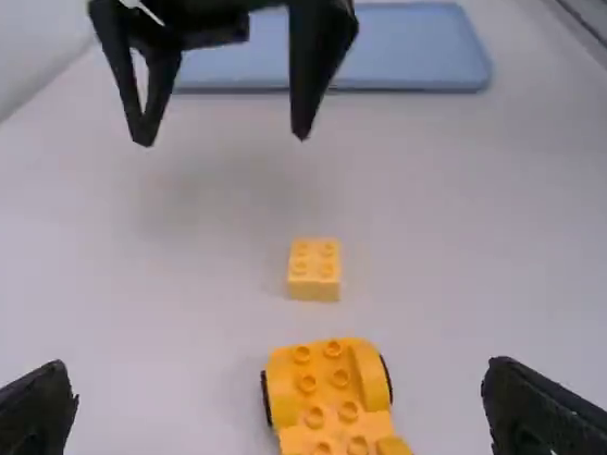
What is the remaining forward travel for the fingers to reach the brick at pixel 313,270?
Estimated 15.2cm.
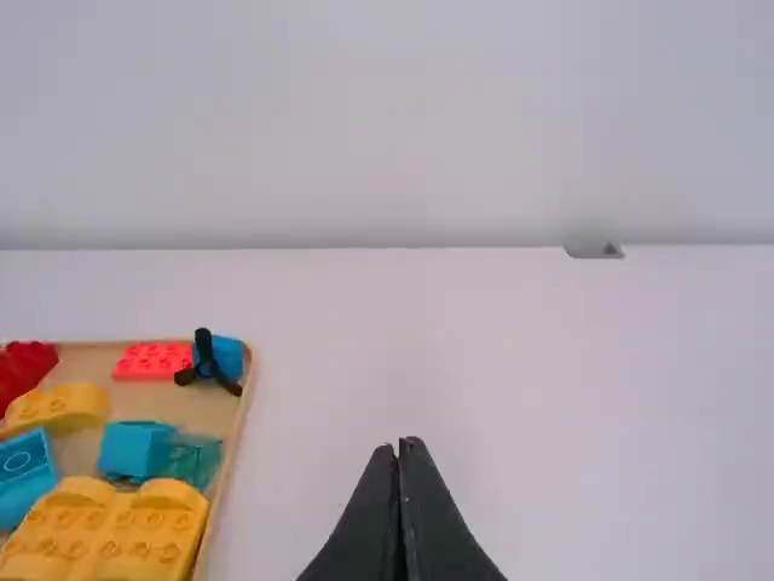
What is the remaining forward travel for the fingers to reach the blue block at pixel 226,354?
Estimated 23.2cm.
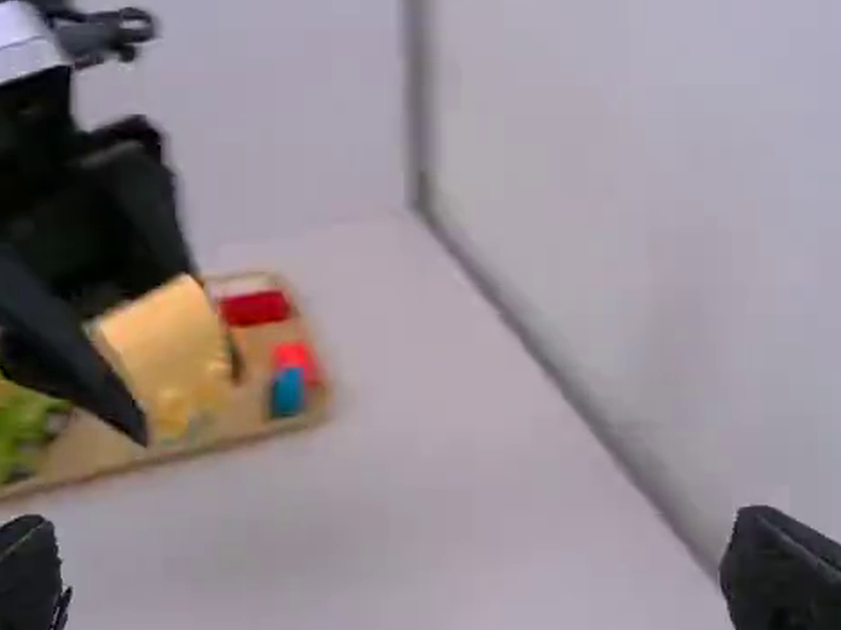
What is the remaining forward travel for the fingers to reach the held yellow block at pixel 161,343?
Estimated 11.8cm.
